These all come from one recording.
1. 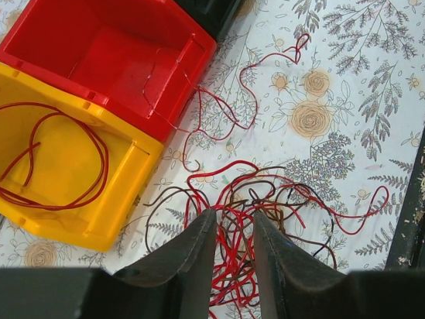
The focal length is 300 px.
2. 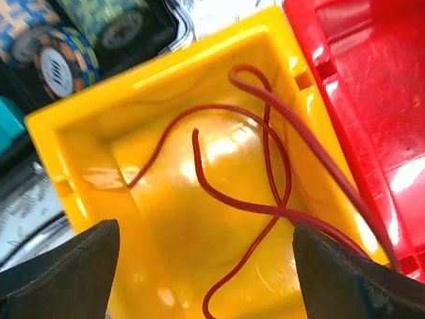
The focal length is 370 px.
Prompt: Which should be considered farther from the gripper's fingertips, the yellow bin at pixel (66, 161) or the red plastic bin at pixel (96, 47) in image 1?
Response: The red plastic bin.

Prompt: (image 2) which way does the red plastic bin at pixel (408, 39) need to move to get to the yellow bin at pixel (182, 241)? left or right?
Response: Left.

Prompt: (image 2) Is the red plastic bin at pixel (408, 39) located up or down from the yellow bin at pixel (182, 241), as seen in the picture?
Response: Up.

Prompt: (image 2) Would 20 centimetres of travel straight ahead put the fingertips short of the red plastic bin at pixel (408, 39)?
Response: No.

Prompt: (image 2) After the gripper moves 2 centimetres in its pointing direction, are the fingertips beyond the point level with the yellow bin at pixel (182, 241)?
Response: No.

